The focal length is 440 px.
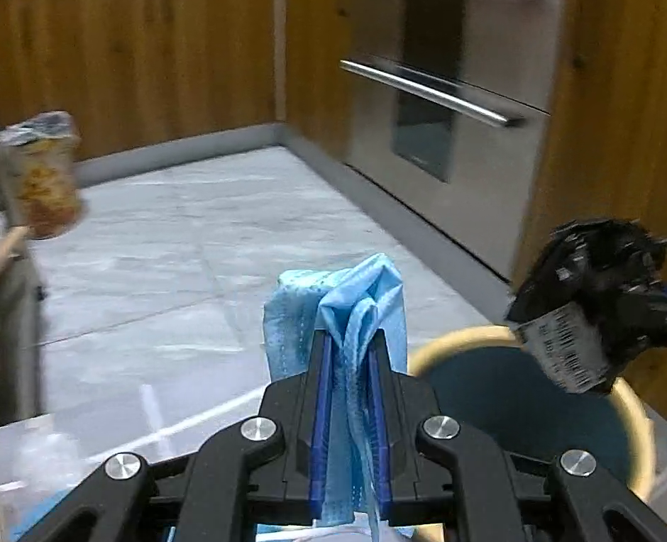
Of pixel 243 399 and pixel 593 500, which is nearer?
pixel 593 500

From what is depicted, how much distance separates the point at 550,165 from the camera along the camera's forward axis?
0.588 meters

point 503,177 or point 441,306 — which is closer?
point 503,177

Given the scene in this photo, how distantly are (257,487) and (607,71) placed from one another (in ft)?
1.989

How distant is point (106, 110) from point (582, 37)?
1.311 metres

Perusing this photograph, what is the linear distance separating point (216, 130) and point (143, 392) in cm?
121.8

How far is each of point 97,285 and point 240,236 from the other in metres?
0.377

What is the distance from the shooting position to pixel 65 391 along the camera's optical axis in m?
0.654

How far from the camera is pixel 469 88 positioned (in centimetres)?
69.0

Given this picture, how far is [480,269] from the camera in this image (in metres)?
0.813

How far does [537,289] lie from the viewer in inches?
8.51

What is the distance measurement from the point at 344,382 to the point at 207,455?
6.1cm

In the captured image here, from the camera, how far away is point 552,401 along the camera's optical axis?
16.82 inches

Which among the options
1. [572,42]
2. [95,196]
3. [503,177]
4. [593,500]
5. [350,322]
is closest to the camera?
[593,500]

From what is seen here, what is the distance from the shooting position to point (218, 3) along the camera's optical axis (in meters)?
1.171

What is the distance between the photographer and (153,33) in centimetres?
113.2

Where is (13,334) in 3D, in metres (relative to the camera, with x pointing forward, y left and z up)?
(0.596, 0.548, -0.119)

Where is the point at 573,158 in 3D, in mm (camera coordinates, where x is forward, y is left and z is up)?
(548, -347, 158)

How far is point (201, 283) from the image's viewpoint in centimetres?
92.1

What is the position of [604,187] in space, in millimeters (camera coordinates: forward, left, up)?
(513, -374, 110)

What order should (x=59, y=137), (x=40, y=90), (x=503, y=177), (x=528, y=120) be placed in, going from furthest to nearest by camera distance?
1. (x=40, y=90)
2. (x=59, y=137)
3. (x=503, y=177)
4. (x=528, y=120)

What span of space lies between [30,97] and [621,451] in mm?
1576
